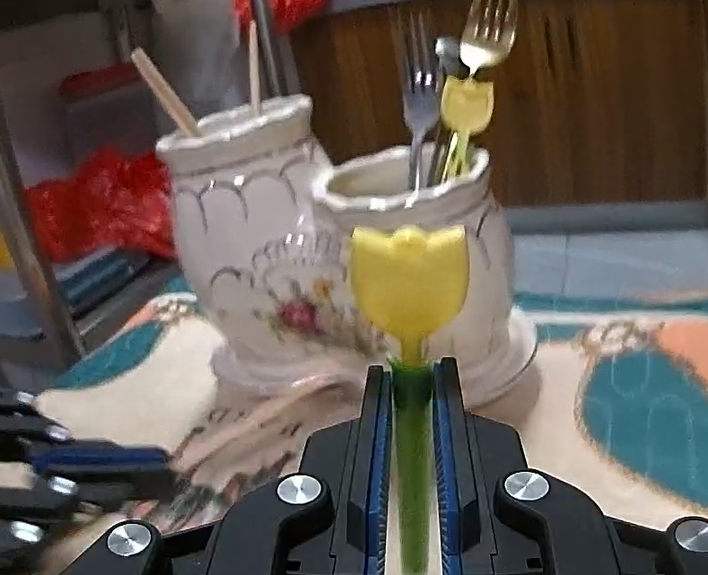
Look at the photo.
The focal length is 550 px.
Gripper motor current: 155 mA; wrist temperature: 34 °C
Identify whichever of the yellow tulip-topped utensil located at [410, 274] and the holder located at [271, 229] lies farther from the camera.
the holder
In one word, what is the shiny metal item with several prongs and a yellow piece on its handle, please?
Fork
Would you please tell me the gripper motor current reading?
The gripper motor current is 155 mA.
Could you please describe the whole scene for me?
A black gripper with blue-lined jaws holds a green-stemmed item with a yellow tulip-shaped top. Behind it, a white floral ceramic holder with two joined pots stands on a colorful patterned cloth, with forks and wooden sticks in it. Red plastic bags and a wooden cabinet can be seen in the background.
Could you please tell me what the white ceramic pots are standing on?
A patterned cloth
